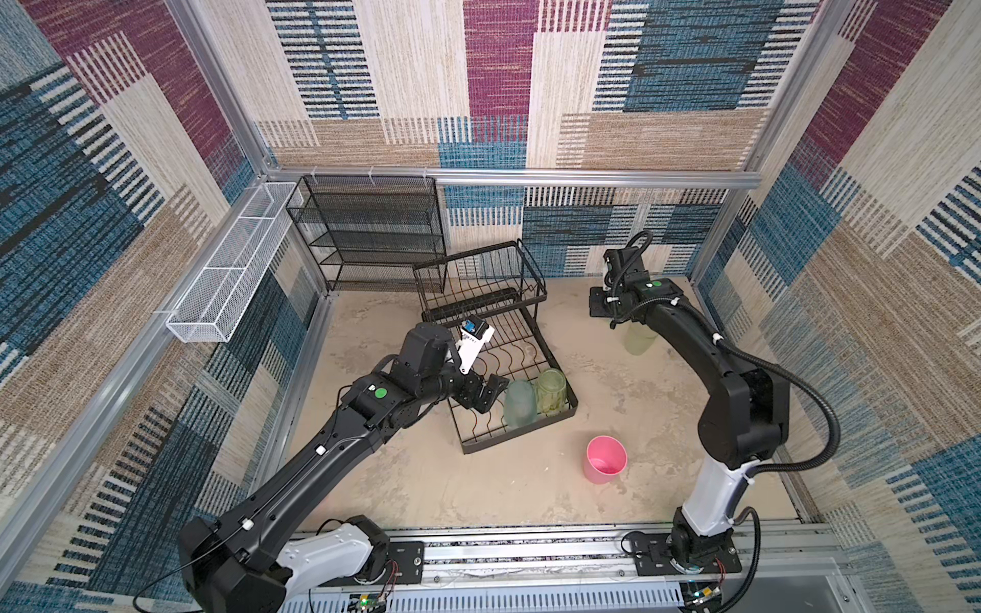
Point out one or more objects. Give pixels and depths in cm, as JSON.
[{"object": "teal translucent cup", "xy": [520, 402], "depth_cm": 83.2}, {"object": "bright green translucent cup", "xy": [551, 382], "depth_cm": 89.1}]
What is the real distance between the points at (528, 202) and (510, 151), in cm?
16.0
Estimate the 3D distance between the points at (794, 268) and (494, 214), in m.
0.730
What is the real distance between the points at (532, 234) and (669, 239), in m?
0.415
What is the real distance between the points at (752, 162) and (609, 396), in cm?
67.2
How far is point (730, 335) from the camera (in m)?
1.102
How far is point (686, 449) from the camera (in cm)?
89.5
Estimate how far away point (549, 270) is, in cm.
126.3
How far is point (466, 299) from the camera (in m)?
1.147
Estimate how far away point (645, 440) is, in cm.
90.8
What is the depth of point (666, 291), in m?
0.652
